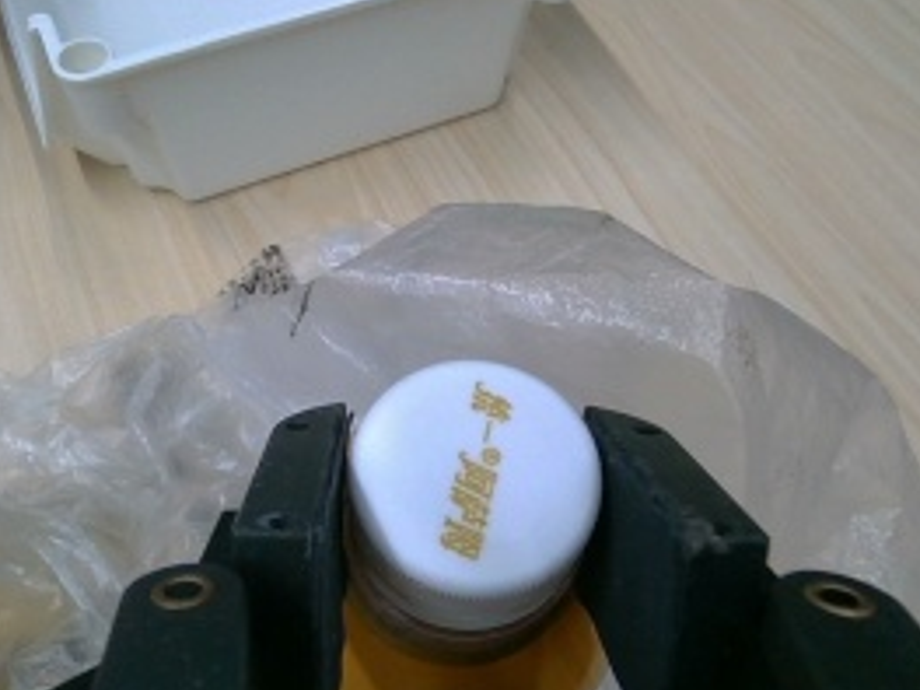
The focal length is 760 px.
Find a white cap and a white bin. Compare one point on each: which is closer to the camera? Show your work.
White cap: at (473, 464), depth ≈ 7.1 cm
White bin: at (211, 85), depth ≈ 25.9 cm
Depths: 7.1 < 25.9
Closer to the camera: white cap
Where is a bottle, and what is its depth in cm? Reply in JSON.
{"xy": [473, 660], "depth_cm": 8.7}
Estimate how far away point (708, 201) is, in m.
0.318
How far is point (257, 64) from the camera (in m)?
0.259
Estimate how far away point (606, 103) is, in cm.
34.2
